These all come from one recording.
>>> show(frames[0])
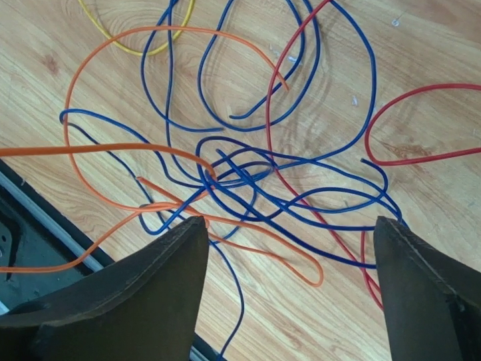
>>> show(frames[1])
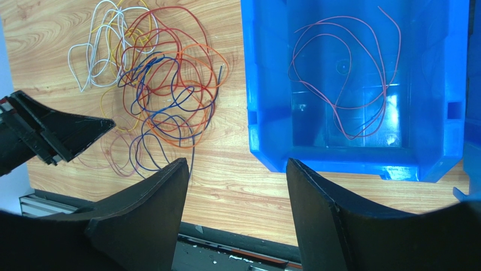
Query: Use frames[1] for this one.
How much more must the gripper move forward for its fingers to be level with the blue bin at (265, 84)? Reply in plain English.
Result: The blue bin at (265, 84) is 98 millimeters ahead.
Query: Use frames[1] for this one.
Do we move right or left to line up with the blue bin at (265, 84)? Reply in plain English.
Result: Looks like right.
